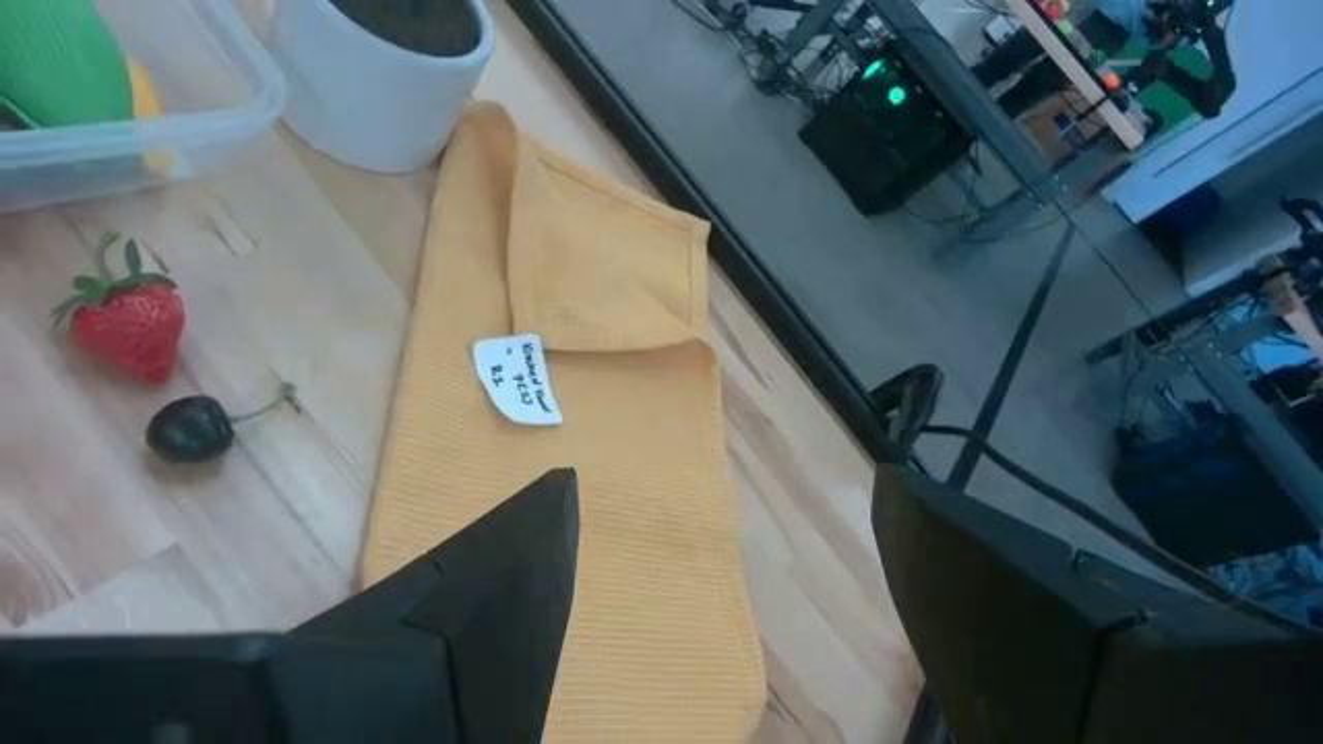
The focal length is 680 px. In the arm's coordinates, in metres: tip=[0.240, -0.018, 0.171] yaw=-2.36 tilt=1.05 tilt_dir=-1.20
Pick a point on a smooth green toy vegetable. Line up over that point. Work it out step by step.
Smooth green toy vegetable: pixel (67, 89)
Going straight down, the gripper lands at: (393, 652)
Gap right in the image ≈ -0.159 m
Gap up in the image ≈ 0.173 m
Image right, in the arm's axes = (cos(yaw), sin(yaw)) = (cos(-2.36), sin(-2.36)) = (-0.710, -0.704)
Image up, in the arm's axes = (-sin(yaw), cos(yaw)) = (0.704, -0.710)
Move = gap right * image right + gap up * image up = -0.159 * (-0.710, -0.704) + 0.173 * (0.704, -0.710) = (0.235, -0.011) m
Target = tip + move = (0.240, -0.018) + (0.235, -0.011) = (0.475, -0.029) m
Length of the move = sqrt(0.235^2 + (-0.011)^2) = 0.235 m
Lined up before the move (within 0.02 m)? 0.235 >= 0.02, so no
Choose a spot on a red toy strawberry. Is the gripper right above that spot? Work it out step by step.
Red toy strawberry: pixel (127, 321)
Going straight down, the gripper lands at: (393, 652)
Gap right in the image ≈ -0.113 m
Gap up in the image ≈ 0.094 m
Image right, in the arm's axes = (cos(yaw), sin(yaw)) = (cos(-2.36), sin(-2.36)) = (-0.710, -0.704)
Image up, in the arm's axes = (-sin(yaw), cos(yaw)) = (0.704, -0.710)
Move = gap right * image right + gap up * image up = -0.113 * (-0.710, -0.704) + 0.094 * (0.704, -0.710) = (0.146, 0.013) m
Target = tip + move = (0.240, -0.018) + (0.146, 0.013) = (0.386, -0.005) m
Length of the move = sqrt(0.146^2 + 0.013^2) = 0.147 m
Lined up (within 0.02 m)? 0.147 >= 0.02, so no
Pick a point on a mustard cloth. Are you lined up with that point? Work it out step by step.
Mustard cloth: pixel (563, 259)
Going straight down, the gripper lands at: (393, 652)
Gap right in the image ≈ 0.048 m
Gap up in the image ≈ 0.209 m
Image right, in the arm's axes = (cos(yaw), sin(yaw)) = (cos(-2.36), sin(-2.36)) = (-0.710, -0.704)
Image up, in the arm's axes = (-sin(yaw), cos(yaw)) = (0.704, -0.710)
Move = gap right * image right + gap up * image up = 0.048 * (-0.710, -0.704) + 0.209 * (0.704, -0.710) = (0.113, -0.182) m
Target = tip + move = (0.240, -0.018) + (0.113, -0.182) = (0.353, -0.200) m
Length of the move = sqrt(0.113^2 + (-0.182)^2) = 0.214 m
Lined up (within 0.02 m)? 0.214 >= 0.02, so no
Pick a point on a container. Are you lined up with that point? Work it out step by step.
Container: pixel (203, 73)
Going straight down, the gripper lands at: (393, 652)
Gap right in the image ≈ -0.139 m
Gap up in the image ≈ 0.253 m
Image right, in the arm's axes = (cos(yaw), sin(yaw)) = (cos(-2.36), sin(-2.36)) = (-0.710, -0.704)
Image up, in the arm's axes = (-sin(yaw), cos(yaw)) = (0.704, -0.710)
Move = gap right * image right + gap up * image up = -0.139 * (-0.710, -0.704) + 0.253 * (0.704, -0.710) = (0.277, -0.082) m
Target = tip + move = (0.240, -0.018) + (0.277, -0.082) = (0.517, -0.100) m
Length of the move = sqrt(0.277^2 + (-0.082)^2) = 0.289 m
Lined up (within 0.02 m)? 0.289 >= 0.02, so no
